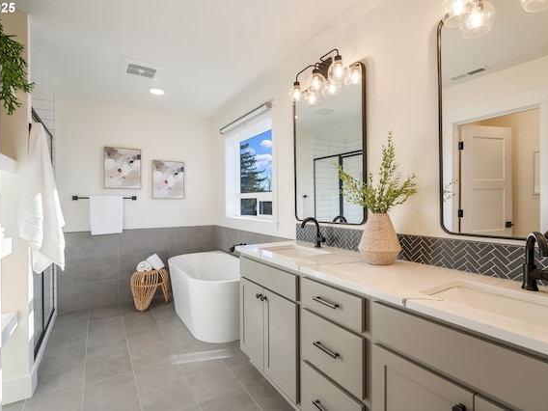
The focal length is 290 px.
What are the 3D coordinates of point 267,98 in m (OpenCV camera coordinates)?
(-0.06, -1.06, 2.93)

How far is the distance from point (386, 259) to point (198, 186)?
322 cm

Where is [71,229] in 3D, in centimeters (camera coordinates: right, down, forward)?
(-233, 27, 343)

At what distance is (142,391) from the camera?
6.56ft

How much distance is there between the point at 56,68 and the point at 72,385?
264cm

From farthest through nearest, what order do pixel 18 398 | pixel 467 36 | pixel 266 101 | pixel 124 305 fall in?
pixel 124 305 > pixel 266 101 > pixel 18 398 > pixel 467 36

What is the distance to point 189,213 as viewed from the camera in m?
4.17

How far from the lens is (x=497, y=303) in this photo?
1125mm

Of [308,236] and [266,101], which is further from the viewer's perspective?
[266,101]

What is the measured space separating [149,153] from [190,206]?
2.90 feet

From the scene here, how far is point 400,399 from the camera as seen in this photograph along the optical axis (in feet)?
3.40

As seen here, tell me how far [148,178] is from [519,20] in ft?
12.4

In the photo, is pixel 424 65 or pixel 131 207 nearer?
pixel 424 65

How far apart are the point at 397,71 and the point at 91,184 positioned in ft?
11.4

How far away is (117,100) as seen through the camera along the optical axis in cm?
356

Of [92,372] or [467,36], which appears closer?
[467,36]

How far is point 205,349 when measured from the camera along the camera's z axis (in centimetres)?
255

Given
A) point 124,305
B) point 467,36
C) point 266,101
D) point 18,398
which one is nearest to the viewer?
point 467,36

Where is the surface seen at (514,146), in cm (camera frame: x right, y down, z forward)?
(102, -25, 123)

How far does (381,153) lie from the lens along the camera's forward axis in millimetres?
1808

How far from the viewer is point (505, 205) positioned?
1.27m

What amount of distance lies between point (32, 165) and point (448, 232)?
257cm

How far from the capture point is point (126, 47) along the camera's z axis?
2353 millimetres
